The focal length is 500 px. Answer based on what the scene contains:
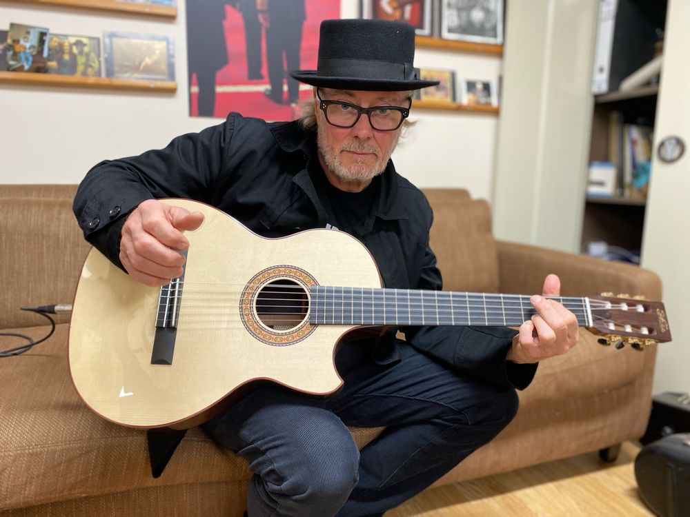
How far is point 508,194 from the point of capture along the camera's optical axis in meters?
2.40

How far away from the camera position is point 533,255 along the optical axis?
78.8 inches

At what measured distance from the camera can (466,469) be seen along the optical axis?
1470 mm

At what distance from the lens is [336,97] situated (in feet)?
3.73

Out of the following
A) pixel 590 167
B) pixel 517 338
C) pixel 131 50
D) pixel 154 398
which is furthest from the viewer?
pixel 590 167

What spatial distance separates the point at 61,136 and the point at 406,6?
56.6 inches

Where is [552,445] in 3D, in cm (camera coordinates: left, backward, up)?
(-65, -157, -59)

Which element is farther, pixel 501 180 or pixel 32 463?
pixel 501 180

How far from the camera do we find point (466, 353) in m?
1.21

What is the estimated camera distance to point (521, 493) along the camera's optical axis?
154 centimetres

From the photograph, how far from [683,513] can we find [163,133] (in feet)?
6.56

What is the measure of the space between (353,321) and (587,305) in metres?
0.52

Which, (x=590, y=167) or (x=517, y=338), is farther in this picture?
(x=590, y=167)

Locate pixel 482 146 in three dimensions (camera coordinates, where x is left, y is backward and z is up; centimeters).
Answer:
(-67, -242, 54)

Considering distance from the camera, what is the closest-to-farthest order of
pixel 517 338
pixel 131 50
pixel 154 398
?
pixel 154 398
pixel 517 338
pixel 131 50

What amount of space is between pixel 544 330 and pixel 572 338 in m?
0.08

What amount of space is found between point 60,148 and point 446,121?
1588 millimetres

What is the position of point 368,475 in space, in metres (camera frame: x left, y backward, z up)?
(-0.06, -1.19, -0.52)

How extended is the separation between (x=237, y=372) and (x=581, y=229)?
1.97 metres

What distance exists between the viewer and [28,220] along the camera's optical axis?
1474mm

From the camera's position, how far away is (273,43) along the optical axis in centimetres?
189

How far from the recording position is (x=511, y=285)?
2.09 m

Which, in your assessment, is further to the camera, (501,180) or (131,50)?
(501,180)
